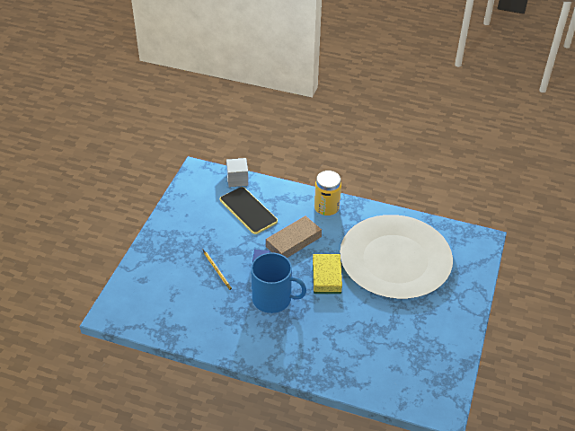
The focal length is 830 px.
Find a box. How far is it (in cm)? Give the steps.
Position in the image: (294, 237)
Edge pixels: (286, 226), (300, 249)
Span in pixels = sqrt((300 - 286)^2 + (249 - 226)^2) = 27 px
Physical span ≈ 6.8 cm
Depth = focal length * physical span / span in pixels = 830 * 6.8 / 27 = 209.0 cm
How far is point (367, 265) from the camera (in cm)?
197.0
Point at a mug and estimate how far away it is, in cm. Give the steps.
Position in the image: (274, 292)
Edge pixels: (256, 257), (287, 306)
Span in pixels = sqrt((287 - 256)^2 + (306 - 257)^2) = 58 px
Physical span ≈ 12.9 cm
Depth = focal length * physical span / span in pixels = 830 * 12.9 / 58 = 184.6 cm
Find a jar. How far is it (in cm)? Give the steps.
Position in the image: (327, 193)
Edge pixels: (325, 215), (329, 172)
Span in pixels = sqrt((329 - 325)^2 + (215 - 172)^2) = 43 px
Physical span ≈ 10.9 cm
Depth = focal length * physical span / span in pixels = 830 * 10.9 / 43 = 210.4 cm
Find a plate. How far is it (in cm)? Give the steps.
Position in the image: (396, 256)
Edge pixels: (340, 256), (452, 256)
Span in pixels = 452 - 340 = 112 px
Physical span ≈ 26.4 cm
Depth = focal length * physical span / span in pixels = 830 * 26.4 / 112 = 195.6 cm
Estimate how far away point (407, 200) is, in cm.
306.6
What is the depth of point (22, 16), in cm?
390.3
